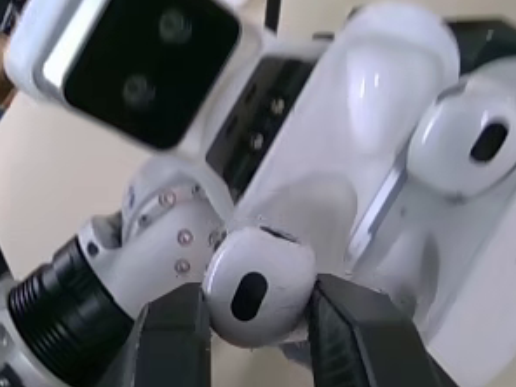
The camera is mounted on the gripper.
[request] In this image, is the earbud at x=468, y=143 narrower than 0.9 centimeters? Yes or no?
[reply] No
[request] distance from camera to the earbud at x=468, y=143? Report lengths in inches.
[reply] Close to 4.7 inches.
